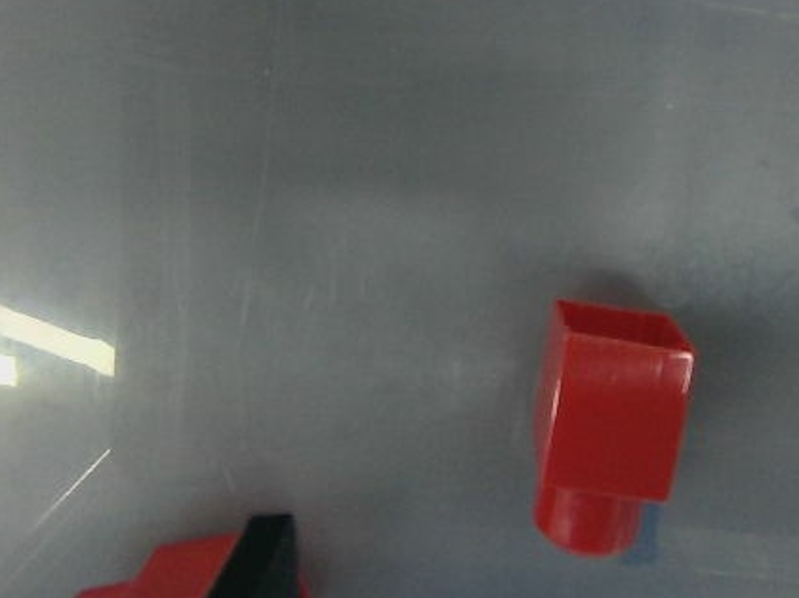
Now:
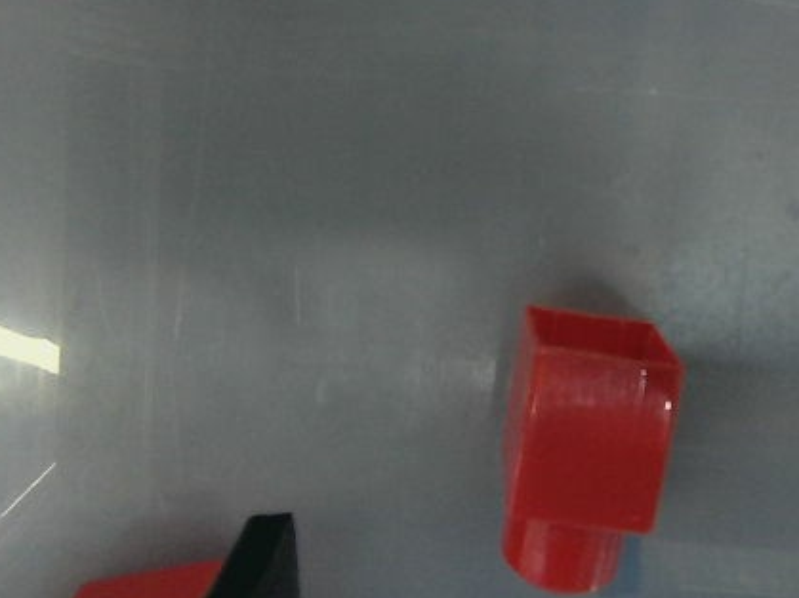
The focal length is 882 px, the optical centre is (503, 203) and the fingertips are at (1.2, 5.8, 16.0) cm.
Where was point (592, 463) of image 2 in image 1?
[614, 437]
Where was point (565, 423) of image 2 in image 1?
[591, 400]
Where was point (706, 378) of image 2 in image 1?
[716, 368]
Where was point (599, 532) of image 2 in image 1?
[621, 500]
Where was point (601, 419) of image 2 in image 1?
[623, 398]
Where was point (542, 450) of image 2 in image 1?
[570, 424]
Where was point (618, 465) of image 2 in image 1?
[638, 440]
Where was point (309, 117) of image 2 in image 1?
[358, 127]
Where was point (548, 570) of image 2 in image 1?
[575, 534]
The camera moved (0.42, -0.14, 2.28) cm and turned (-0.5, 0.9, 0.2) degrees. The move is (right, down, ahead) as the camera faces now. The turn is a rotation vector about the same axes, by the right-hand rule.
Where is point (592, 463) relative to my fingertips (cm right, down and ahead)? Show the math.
Match in image 1: (614, 437)
Lens distortion: small
With the camera's turn undone = (614, 437) rotated by (0.5, -0.9, -0.2) degrees = (601, 428)
Shift in y = 428 - 463 = -35 px
Pixels from centre = 428 - 203 = 225 px
Depth = (focal length · move down - pixels from centre · move ahead) / shift = (882 · (-0.14) - 225 · 2.28) / (-35) = (-123.48 - 513) / (-35) = -636.48 / (-35) = 18.2 cm
Right of the camera = (x - centre x) · depth / focal length = (592 - 503) · 18.2 / 882 = 1.8 cm
Down from the camera = (y - centre y) · depth / focal length = (463 - 203) · 18.2 / 882 = 5.4 cm
Offset = (right, down, depth) - fingertips = (1.8, 5.4, 18.2) - (1.2, 5.8, 16.0) = (0.6, -0.4, 2.2) cm
Between the fingers? no
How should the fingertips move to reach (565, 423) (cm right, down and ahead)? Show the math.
Match in image 1: (591, 400)
Lens distortion: small
With the camera's turn undone = (591, 400) rotated by (0.5, -0.9, -0.2) degrees = (578, 391)
Shift in y = 391 - 423 = -32 px
Pixels from centre = 391 - 203 = 188 px
Depth = (focal length · move down - pixels from centre · move ahead) / shift = (882 · (-0.14) - 188 · 2.28) / (-32) = (-123.48 - 428.64) / (-32) = -552.12 / (-32) = 17.3 cm
Right of the camera = (x - centre x) · depth / focal length = (565 - 503) · 17.3 / 882 = 1.2 cm
Down from the camera = (y - centre y) · depth / focal length = (423 - 203) · 17.3 / 882 = 4.3 cm
Offset = (right, down, depth) - fingertips = (1.2, 4.3, 17.3) - (1.2, 5.8, 16.0) = (0.0, -1.5, 1.3) cm
Between the fingers? maybe
